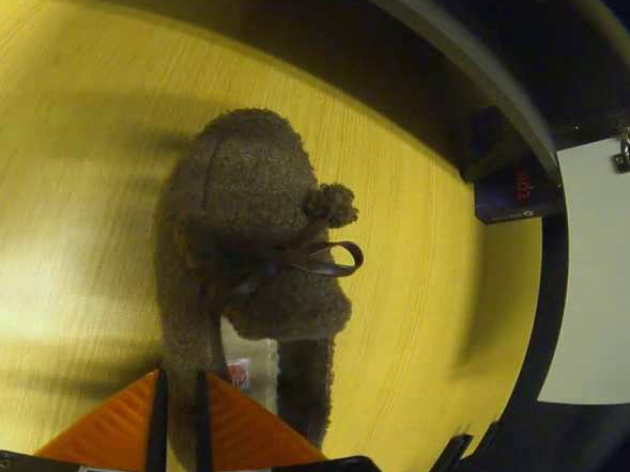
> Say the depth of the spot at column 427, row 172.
roughly 0.323 m
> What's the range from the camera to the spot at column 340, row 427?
roughly 0.243 m
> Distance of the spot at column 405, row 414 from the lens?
roughly 0.299 m
